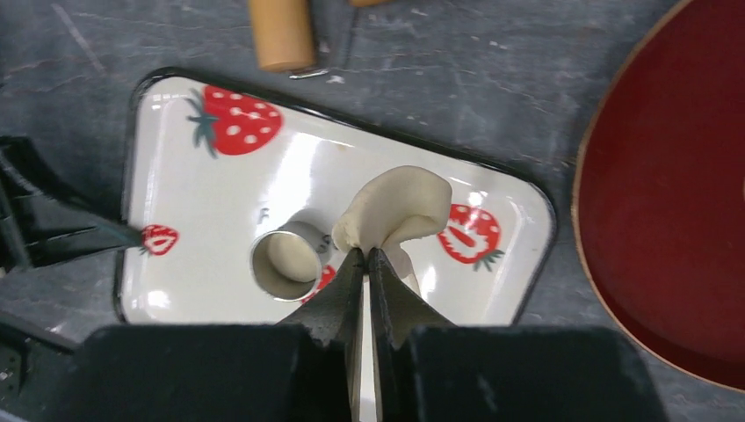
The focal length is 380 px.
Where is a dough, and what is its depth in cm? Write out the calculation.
Position in the image: (293, 258)
Opposite edges: (268, 245), (319, 270)
Span in the image = sqrt((319 - 268)**2 + (270 - 245)**2) = 57 px
True span ~ 5.0 cm
Depth = focal length * true span / span in the image = 380 * 5.0 / 57 = 33.3 cm
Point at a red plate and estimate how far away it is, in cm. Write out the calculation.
Position in the image: (658, 210)
Opposite edges: (658, 24), (658, 356)
Span in the image = 356 - 24 = 332 px
True span ~ 23.0 cm
Depth = focal length * true span / span in the image = 380 * 23.0 / 332 = 26.3 cm
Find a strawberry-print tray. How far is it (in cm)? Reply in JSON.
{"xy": [249, 160], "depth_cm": 31.9}
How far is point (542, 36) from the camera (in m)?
0.262
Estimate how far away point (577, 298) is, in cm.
30.1
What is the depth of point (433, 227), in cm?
14.7
